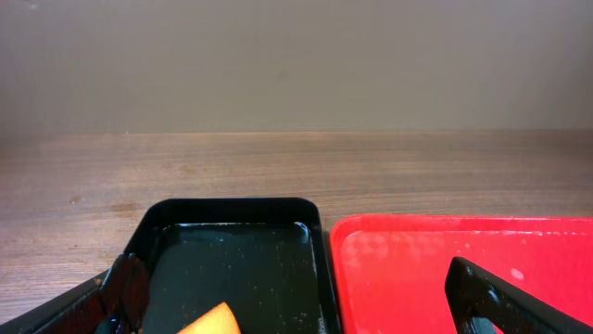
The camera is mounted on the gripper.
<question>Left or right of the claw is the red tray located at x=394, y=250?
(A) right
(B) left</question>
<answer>(A) right</answer>
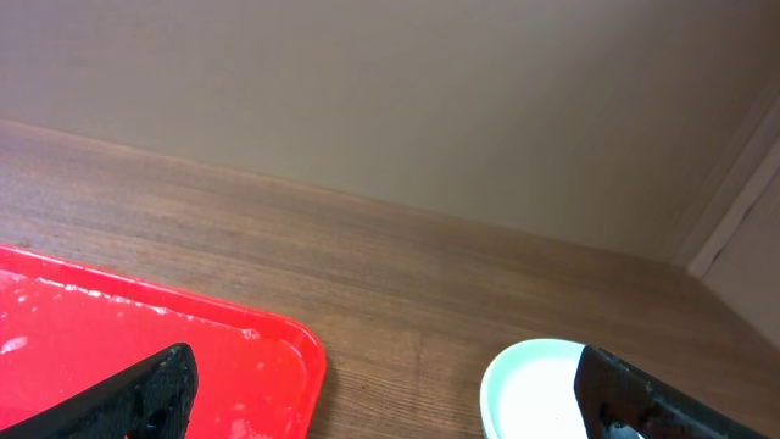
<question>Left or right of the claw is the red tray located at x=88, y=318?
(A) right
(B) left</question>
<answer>(B) left</answer>
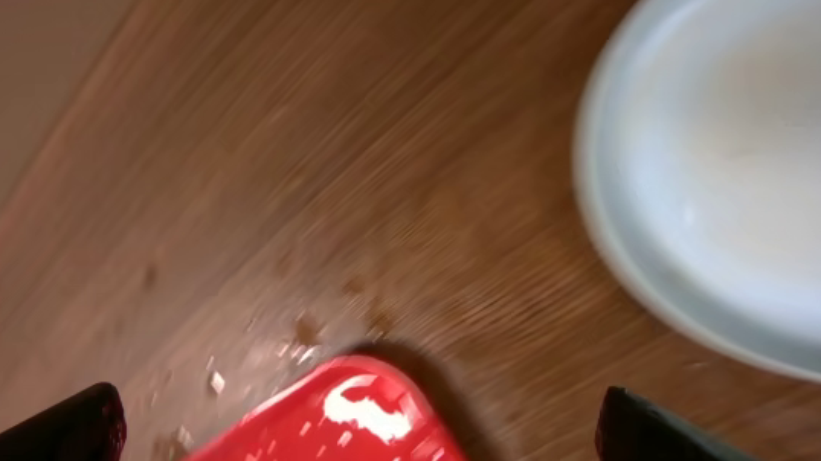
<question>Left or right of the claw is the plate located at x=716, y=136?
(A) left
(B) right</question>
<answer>(B) right</answer>
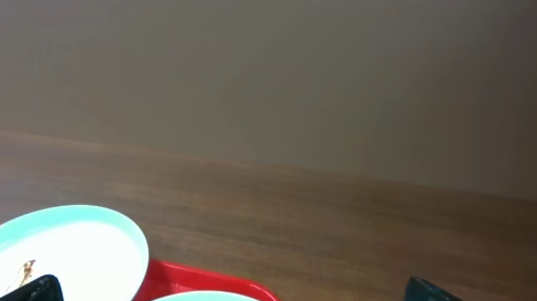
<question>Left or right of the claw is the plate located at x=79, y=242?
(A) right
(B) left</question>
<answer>(B) left</answer>
